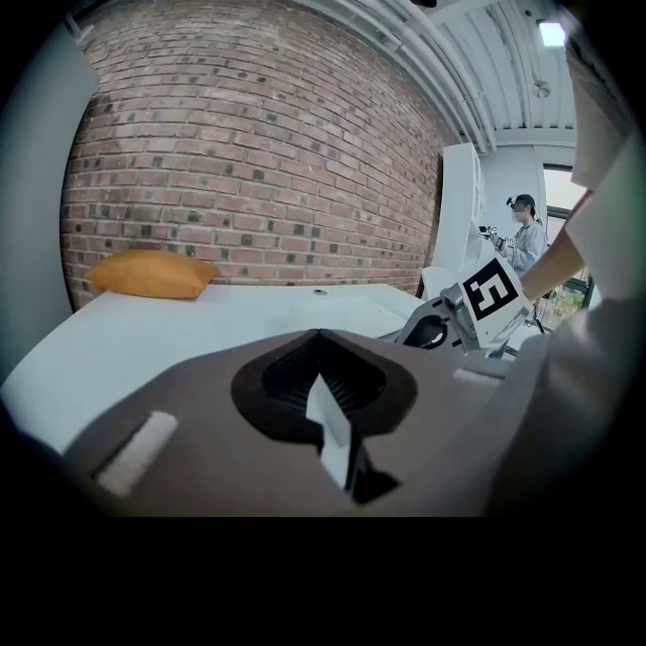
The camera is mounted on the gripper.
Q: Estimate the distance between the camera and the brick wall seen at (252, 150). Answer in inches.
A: About 17.7 inches from the camera.
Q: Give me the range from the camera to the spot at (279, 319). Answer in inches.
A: Looks like 14.8 inches.
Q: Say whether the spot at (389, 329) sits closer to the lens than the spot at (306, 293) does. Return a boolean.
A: true
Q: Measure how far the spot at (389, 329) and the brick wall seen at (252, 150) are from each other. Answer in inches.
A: Somewhere around 26.4 inches.
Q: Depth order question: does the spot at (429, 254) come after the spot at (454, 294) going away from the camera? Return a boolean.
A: true
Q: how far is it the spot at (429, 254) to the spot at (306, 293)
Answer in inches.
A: Roughly 48.9 inches.
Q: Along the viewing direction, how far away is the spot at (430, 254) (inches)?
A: Roughly 48.3 inches from the viewpoint.
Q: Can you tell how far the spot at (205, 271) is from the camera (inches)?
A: Roughly 15.3 inches.
